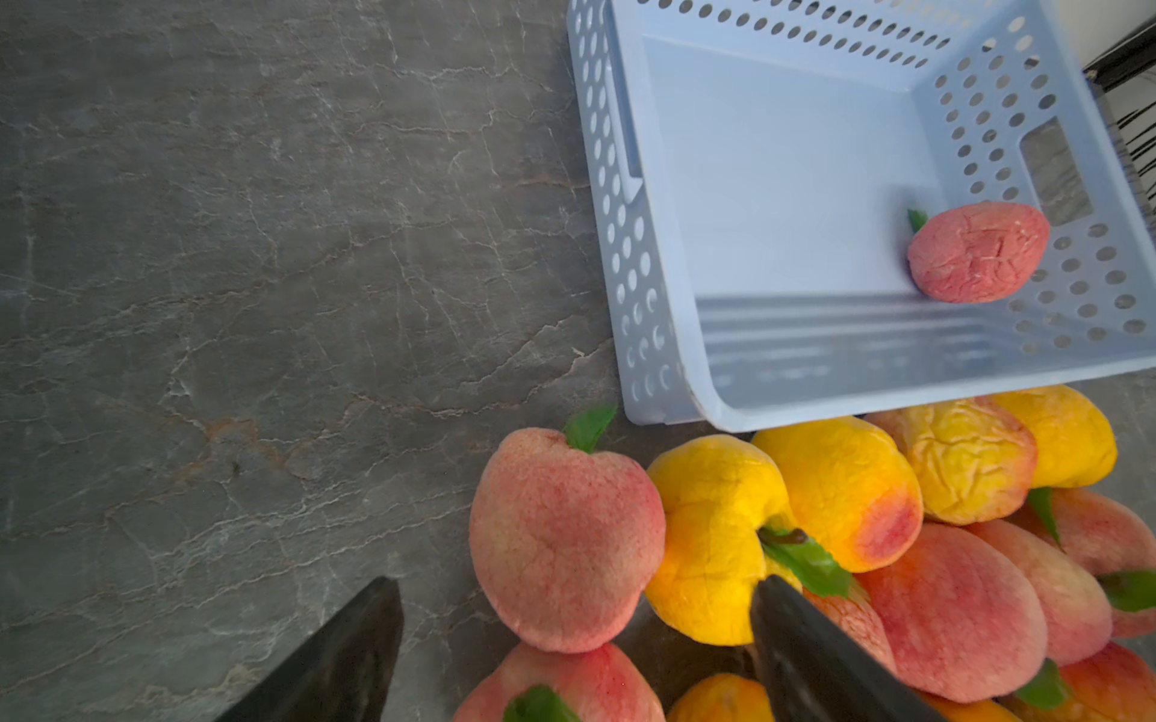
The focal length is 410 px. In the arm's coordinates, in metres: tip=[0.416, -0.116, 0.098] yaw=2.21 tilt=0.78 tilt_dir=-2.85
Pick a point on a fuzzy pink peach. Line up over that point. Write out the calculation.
Fuzzy pink peach: pixel (568, 522)
Going straight down, the gripper lands at: (544, 568)
Error right in the picture ~ 0.007 m
Error up in the picture ~ 0.012 m
Picture right, in the arm's axes = (cos(yaw), sin(yaw)) = (cos(2.21), sin(2.21)) = (-0.597, 0.803)
Picture up, in the arm's axes = (-sin(yaw), cos(yaw)) = (-0.803, -0.597)
Move = error right * picture right + error up * picture up = 0.007 * (-0.597, 0.803) + 0.012 * (-0.803, -0.597) = (-0.014, -0.002) m
Goal = tip + move = (0.416, -0.116) + (-0.014, -0.002) = (0.402, -0.118) m
Length of the move = sqrt((-0.014)**2 + (-0.002)**2) = 0.014 m
Lined up to begin with (within 0.02 m)? 0.014 < 0.02, so yes
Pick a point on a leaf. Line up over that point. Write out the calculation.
Leaf: pixel (584, 442)
Going straight down, the gripper lands at: (544, 568)
Error right in the picture ~ 0.019 m
Error up in the picture ~ 0.037 m
Picture right, in the arm's axes = (cos(yaw), sin(yaw)) = (cos(2.21), sin(2.21)) = (-0.597, 0.803)
Picture up, in the arm's axes = (-sin(yaw), cos(yaw)) = (-0.803, -0.597)
Move = error right * picture right + error up * picture up = 0.019 * (-0.597, 0.803) + 0.037 * (-0.803, -0.597) = (-0.041, -0.007) m
Goal = tip + move = (0.416, -0.116) + (-0.041, -0.007) = (0.375, -0.123) m
Length of the move = sqrt((-0.041)**2 + (-0.007)**2) = 0.042 m
Lined up to begin with (within 0.02 m)? 0.042 >= 0.02, so no
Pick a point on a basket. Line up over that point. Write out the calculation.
Basket: pixel (776, 121)
Going straight down, the gripper lands at: (544, 568)
Error right in the picture ~ 0.180 m
Error up in the picture ~ 0.252 m
Picture right, in the arm's axes = (cos(yaw), sin(yaw)) = (cos(2.21), sin(2.21)) = (-0.597, 0.803)
Picture up, in the arm's axes = (-sin(yaw), cos(yaw)) = (-0.803, -0.597)
Move = error right * picture right + error up * picture up = 0.180 * (-0.597, 0.803) + 0.252 * (-0.803, -0.597) = (-0.310, -0.006) m
Goal = tip + move = (0.416, -0.116) + (-0.310, -0.006) = (0.106, -0.122) m
Length of the move = sqrt((-0.310)**2 + (-0.006)**2) = 0.310 m
Lined up to begin with (within 0.02 m)? 0.310 >= 0.02, so no
